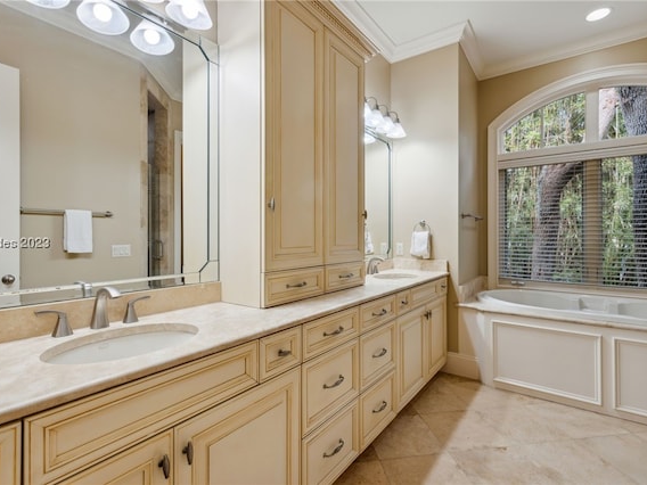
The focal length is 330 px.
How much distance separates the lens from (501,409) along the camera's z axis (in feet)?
7.51

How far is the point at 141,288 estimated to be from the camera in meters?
1.41

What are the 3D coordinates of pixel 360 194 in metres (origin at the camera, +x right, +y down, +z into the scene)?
(0.24, -0.31, 2.13)

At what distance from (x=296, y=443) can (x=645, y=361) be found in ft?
7.46

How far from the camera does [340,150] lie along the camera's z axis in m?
1.95

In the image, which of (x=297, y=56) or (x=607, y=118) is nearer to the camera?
(x=297, y=56)

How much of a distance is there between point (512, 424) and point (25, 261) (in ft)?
8.70

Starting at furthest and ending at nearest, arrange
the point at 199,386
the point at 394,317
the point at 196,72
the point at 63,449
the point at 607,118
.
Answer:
the point at 607,118, the point at 394,317, the point at 196,72, the point at 199,386, the point at 63,449

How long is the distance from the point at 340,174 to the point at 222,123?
0.69 metres

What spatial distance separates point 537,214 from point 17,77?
3.70 meters

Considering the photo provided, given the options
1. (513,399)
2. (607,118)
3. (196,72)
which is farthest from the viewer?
(607,118)

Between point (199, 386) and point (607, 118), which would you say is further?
point (607, 118)

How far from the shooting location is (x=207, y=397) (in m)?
1.00

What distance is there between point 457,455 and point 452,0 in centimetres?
298

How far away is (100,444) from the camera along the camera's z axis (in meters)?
0.77

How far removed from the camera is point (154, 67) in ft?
4.85

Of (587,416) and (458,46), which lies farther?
(458,46)

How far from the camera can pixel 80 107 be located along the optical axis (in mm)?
1249

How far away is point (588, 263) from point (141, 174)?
11.6 feet

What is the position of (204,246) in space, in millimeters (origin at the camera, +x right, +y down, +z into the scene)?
(-586, 20, 1647)

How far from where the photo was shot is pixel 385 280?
7.98ft

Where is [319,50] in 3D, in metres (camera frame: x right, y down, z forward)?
(-0.02, -1.03, 1.78)

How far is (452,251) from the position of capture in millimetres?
2817
